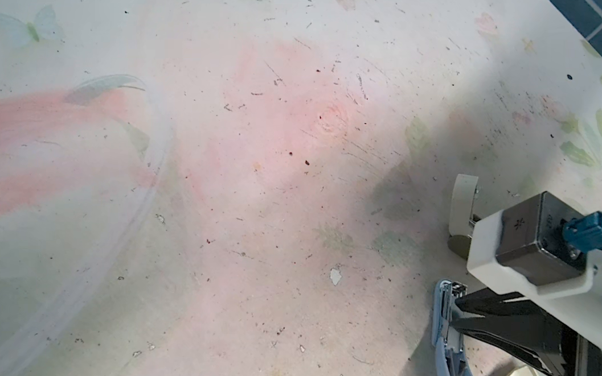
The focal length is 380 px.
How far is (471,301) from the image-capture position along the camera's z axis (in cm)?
26.0

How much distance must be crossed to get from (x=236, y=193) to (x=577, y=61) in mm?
515

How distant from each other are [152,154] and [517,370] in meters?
0.341

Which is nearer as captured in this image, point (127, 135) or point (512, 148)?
point (127, 135)

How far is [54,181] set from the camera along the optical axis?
0.922ft

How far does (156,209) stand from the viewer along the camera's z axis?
28.9cm

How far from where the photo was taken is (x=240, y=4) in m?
0.398

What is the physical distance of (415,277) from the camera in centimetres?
31.8

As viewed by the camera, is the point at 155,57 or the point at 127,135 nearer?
the point at 127,135

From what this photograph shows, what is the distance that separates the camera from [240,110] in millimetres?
346

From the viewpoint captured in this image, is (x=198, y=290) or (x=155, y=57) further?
(x=155, y=57)

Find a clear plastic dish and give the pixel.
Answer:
[131,224]

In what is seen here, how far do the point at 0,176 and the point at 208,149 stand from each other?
5.24 inches

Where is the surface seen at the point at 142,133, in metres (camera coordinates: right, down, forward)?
(-0.120, -0.035, 0.313)

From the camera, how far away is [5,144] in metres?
0.284

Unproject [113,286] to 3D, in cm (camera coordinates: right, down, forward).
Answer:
(-12.3, 6.2, 25.9)

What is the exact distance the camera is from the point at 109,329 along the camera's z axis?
0.247 metres

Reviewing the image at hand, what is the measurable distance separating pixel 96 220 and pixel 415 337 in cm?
25.1
